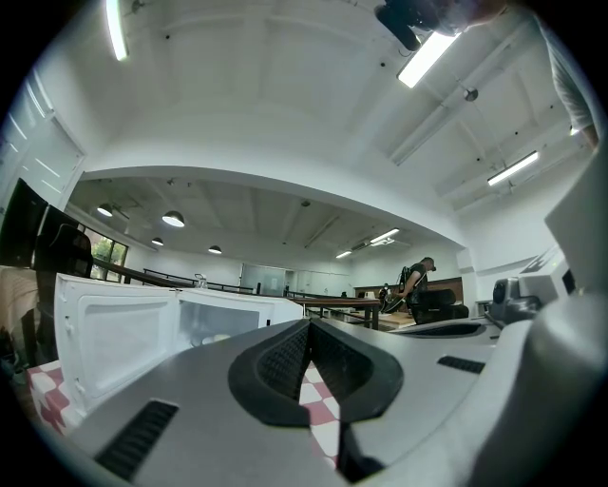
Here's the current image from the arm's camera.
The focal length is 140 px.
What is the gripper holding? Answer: Nothing
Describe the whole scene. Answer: A fisheye view looks out over a grey gripper with black textured fingers, with a white microwave standing open on the left and a red and white checked surface below. Behind it is a large white room with ceiling lights, desks and railings. A person in dark clothes and a cap is standing in the background on the right.
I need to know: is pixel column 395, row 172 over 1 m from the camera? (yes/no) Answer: Yes
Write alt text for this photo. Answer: A wide-angle view past a gripper's black fingers shows an open white microwave in a large white room.
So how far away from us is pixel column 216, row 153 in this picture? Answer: About 1.33 m
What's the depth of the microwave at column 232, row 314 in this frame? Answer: About 0.61 m
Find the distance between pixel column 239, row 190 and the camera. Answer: About 3.43 m
